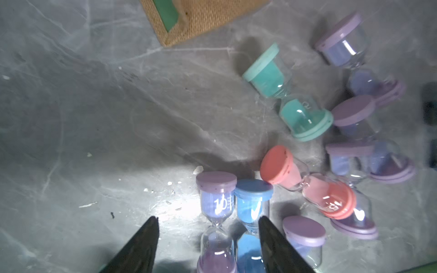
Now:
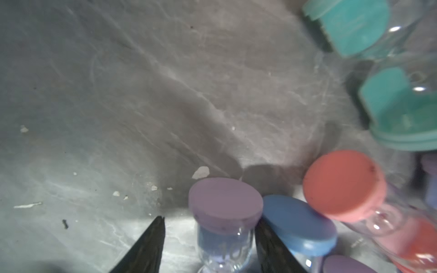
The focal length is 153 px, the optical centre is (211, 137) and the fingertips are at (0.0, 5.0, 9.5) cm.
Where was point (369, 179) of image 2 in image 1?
[285, 157]
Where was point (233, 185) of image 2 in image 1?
[218, 173]
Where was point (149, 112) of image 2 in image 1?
[165, 136]
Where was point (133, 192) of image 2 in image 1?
[156, 188]
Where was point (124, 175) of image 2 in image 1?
[151, 177]
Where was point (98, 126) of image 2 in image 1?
[135, 148]
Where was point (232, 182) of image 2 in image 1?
[217, 172]
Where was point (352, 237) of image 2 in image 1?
[299, 202]
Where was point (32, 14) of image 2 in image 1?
[98, 90]
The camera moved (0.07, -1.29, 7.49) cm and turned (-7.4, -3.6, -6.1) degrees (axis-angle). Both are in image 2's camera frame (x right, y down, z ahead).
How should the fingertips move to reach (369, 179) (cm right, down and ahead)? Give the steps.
Same point in image 1: (285, 157)
Lens distortion: small
With the camera's turn undone = (285, 157) rotated by (7.4, 3.6, 6.1) degrees = (295, 146)
Shift in x = 295 - 369 = -74 px
Pixels from centre = 295 - 211 = 84 px
Depth = (focal length * move right - pixels from centre * move ahead) / shift = (153 * 0.07 - 84 * 7.49) / (-74) = (10.71 - 629.16) / (-74) = -618.45 / (-74) = 8.4 cm
Right of the camera = (x - centre x) * depth / focal length = (369 - 211) * 8.4 / 153 = 8.7 cm
Down from the camera = (y - centre y) * depth / focal length = (179 - 137) * 8.4 / 153 = 2.3 cm
Offset = (right, down, depth) - fingertips = (8.7, 2.3, 8.4) - (0.0, 5.0, 9.5) = (8.7, -2.7, -1.1) cm
Is that point where the fingertips would close? no
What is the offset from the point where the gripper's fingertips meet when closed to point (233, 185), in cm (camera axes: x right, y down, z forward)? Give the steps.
Same point in image 1: (218, 173)
Lens distortion: small
With the camera's turn undone = (218, 173) rotated by (7.4, 3.6, 6.1) degrees = (225, 154)
Shift in y = 154 - 185 = -31 px
Pixels from centre = 154 - 137 = 17 px
Depth = (focal length * move down - pixels from centre * move ahead) / shift = (153 * (-1.29) - 17 * 7.49) / (-31) = (-197.37 - 127.33) / (-31) = -324.7 / (-31) = 10.5 cm
Right of the camera: about 1.5 cm
Down from the camera: about 3.1 cm
Offset = (right, down, depth) - fingertips = (1.5, 3.1, 10.5) - (0.0, 5.0, 9.5) = (1.5, -1.9, 1.0) cm
Is that point where the fingertips would close? no
